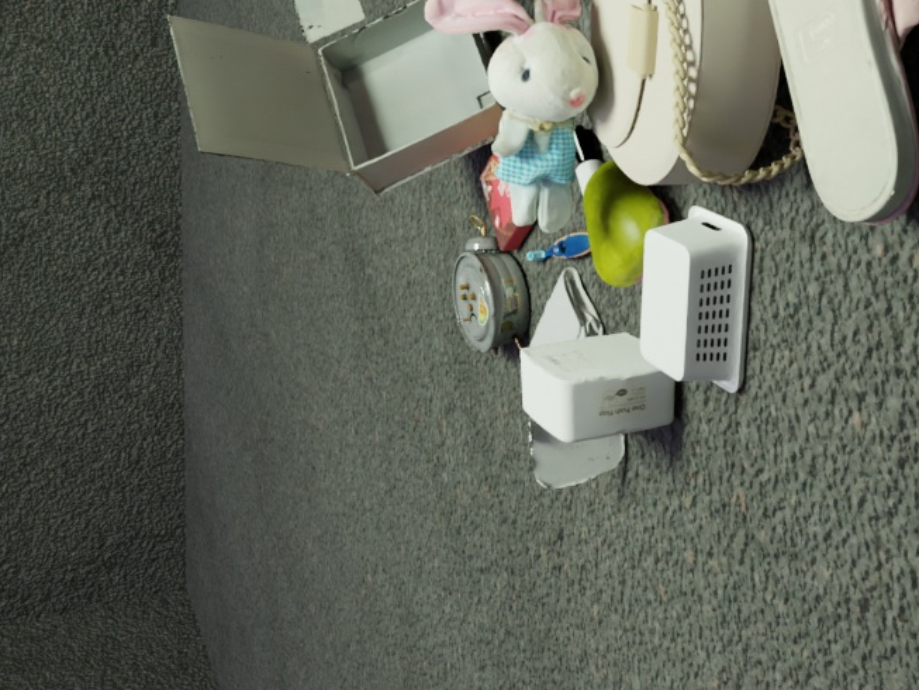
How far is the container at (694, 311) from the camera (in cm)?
96.4
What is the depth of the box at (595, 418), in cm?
107.0
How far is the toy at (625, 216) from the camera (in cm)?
104.8
